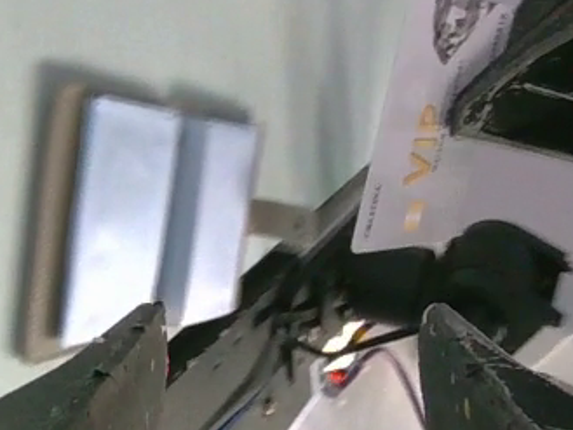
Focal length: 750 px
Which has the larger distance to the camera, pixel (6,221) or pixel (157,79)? Pixel (157,79)
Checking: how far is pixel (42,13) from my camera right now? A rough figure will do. 0.26 m
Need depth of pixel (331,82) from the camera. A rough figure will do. 0.50 m
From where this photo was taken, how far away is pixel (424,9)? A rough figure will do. 0.23 m
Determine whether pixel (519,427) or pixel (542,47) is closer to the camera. Pixel (519,427)
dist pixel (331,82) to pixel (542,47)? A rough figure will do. 0.25 m
